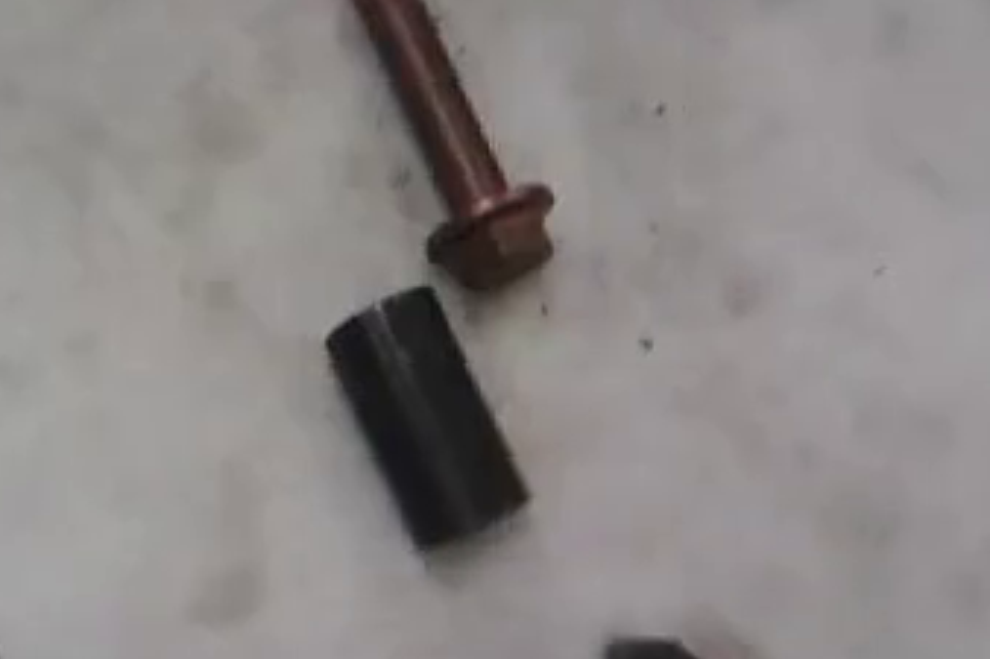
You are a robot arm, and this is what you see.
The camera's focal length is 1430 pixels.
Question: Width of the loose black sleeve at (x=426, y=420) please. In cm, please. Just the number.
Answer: 1.9

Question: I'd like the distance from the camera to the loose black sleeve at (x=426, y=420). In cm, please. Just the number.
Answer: 21.2

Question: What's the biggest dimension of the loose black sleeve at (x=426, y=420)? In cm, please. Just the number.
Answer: 3.8

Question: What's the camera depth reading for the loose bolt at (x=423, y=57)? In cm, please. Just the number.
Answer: 23.0

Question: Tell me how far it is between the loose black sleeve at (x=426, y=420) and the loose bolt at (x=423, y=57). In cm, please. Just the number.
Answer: 6.0

